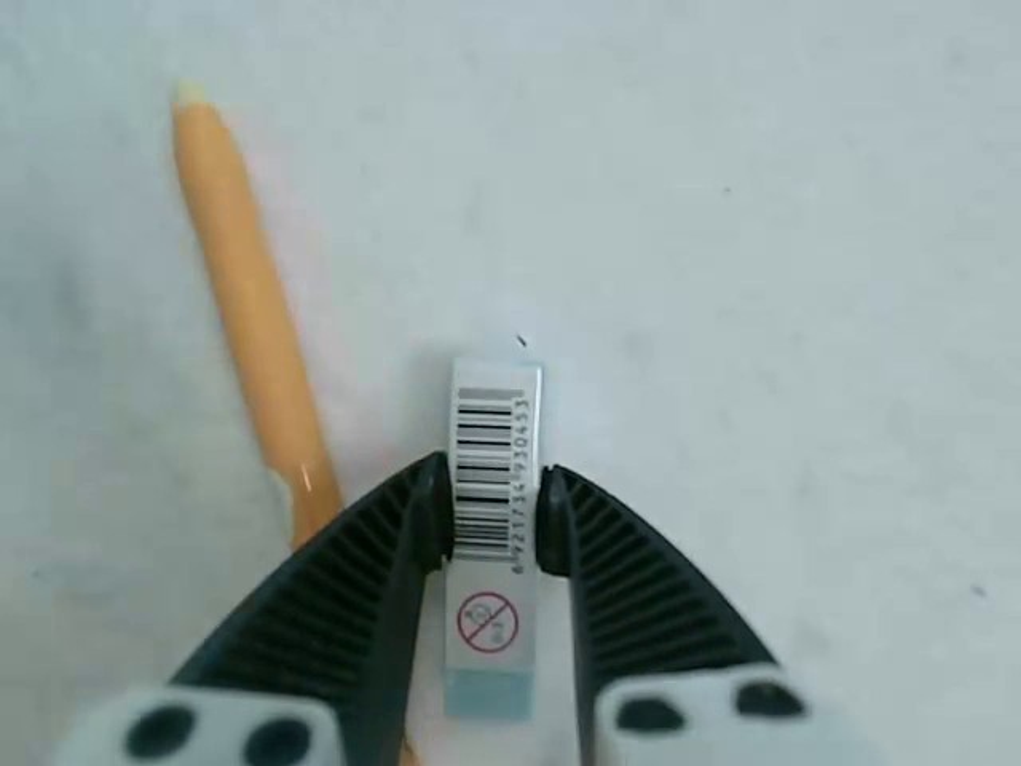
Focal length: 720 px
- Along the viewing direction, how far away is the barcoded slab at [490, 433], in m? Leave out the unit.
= 0.135
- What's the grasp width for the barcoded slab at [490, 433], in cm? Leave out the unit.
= 1.5
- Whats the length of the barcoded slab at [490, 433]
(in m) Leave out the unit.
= 0.067
